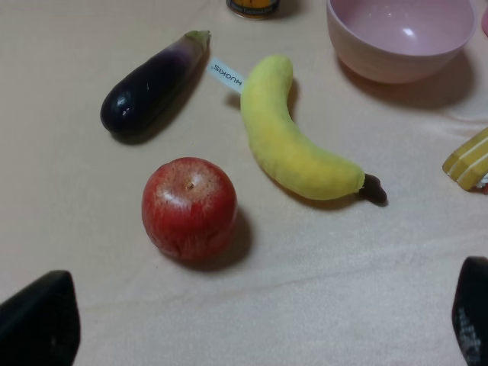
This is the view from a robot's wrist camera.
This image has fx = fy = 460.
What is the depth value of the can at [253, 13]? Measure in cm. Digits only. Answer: 51.7
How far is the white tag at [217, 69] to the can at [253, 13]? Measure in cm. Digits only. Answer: 11.7
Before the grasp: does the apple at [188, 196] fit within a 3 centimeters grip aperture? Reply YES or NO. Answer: NO.
